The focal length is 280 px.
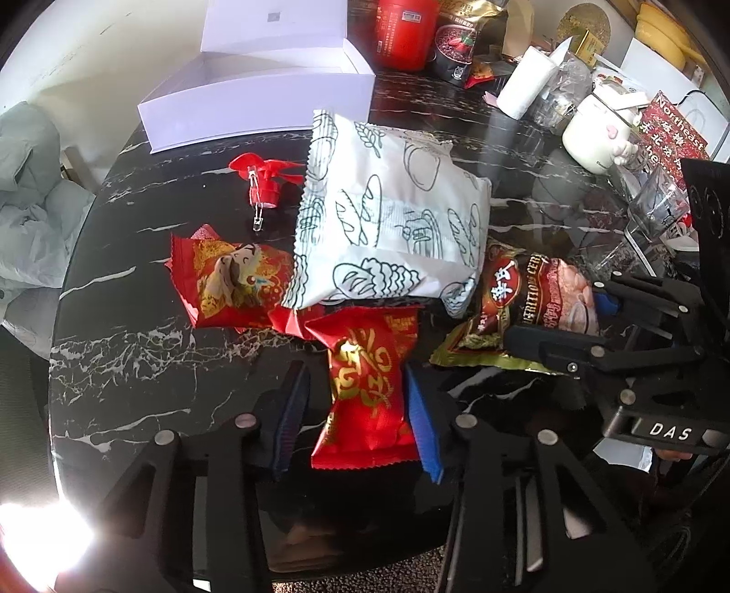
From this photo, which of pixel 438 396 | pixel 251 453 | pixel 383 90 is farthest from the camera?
pixel 383 90

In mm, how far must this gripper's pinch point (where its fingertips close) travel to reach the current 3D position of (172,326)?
103

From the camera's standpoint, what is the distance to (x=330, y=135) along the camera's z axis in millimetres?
108

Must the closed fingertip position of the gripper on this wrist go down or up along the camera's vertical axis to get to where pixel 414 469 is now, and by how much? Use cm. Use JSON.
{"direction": "down", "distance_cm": 5.0}

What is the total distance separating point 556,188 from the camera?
0.814 ft

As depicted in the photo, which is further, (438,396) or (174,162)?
(174,162)

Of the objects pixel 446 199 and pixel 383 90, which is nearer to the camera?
pixel 446 199

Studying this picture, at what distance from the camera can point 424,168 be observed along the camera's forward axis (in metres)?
0.111

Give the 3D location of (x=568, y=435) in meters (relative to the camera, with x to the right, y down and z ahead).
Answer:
(0.135, 0.091, 0.122)

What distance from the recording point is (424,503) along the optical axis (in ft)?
0.341

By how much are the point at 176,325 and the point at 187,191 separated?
0.112 metres

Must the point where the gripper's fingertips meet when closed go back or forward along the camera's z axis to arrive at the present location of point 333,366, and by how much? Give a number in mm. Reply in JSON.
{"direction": "back", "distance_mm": 24}

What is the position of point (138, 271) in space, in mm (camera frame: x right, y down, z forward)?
(-144, -14, 143)

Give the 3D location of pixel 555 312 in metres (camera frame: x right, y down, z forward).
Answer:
(0.096, 0.010, 0.109)

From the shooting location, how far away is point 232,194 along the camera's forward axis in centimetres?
18.1

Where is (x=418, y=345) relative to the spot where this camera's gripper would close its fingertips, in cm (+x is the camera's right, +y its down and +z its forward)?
(3.3, -0.7, 1.2)

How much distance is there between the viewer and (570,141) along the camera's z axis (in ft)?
0.982

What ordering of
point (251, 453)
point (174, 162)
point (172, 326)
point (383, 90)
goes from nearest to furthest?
1. point (251, 453)
2. point (172, 326)
3. point (174, 162)
4. point (383, 90)

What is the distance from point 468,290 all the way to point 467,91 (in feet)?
1.468

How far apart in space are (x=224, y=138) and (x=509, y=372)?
0.298 metres

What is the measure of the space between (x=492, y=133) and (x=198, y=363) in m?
0.383

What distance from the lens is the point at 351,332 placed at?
0.112 meters

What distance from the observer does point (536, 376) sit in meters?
0.140

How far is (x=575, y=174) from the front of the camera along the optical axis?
283 millimetres

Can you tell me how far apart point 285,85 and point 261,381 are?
0.226 metres

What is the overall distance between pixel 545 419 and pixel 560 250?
14.8 cm

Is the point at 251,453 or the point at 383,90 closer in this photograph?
the point at 251,453
